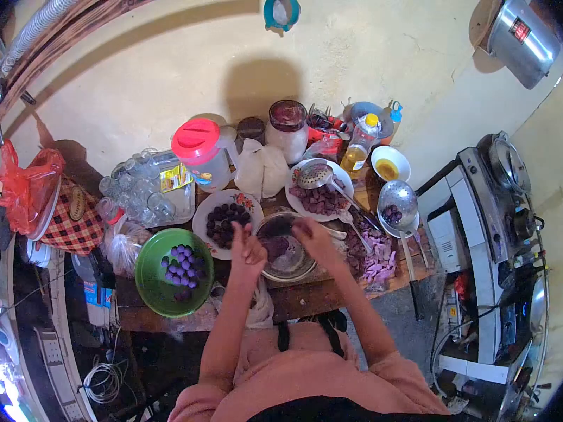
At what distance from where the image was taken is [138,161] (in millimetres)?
624

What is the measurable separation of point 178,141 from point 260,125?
257 mm

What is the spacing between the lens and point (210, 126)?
483 mm

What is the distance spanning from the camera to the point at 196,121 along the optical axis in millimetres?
495

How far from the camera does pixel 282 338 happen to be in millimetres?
407

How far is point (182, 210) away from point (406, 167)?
77.3cm

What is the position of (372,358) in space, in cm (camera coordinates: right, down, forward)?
(18.5, 29.3, 33.0)

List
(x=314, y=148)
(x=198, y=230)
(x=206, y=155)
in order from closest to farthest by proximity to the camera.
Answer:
1. (x=206, y=155)
2. (x=198, y=230)
3. (x=314, y=148)

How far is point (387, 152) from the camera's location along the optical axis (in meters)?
0.69

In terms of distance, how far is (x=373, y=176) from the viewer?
28.12 inches

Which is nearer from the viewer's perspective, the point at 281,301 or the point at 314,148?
the point at 281,301

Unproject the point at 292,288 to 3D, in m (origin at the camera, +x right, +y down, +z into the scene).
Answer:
(0.029, 0.207, 0.557)

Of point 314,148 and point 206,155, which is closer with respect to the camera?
point 206,155

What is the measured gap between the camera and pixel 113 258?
0.49 metres

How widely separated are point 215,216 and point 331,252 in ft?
1.19

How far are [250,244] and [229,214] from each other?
236 mm

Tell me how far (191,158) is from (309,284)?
0.46 m

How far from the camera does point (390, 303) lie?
1.22 meters

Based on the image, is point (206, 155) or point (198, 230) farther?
point (198, 230)

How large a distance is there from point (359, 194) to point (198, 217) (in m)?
0.52

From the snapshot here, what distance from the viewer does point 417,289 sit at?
128.6 cm

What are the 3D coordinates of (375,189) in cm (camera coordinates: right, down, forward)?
(32.6, -7.4, 70.3)

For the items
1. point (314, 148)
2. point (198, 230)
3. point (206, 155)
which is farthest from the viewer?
point (314, 148)
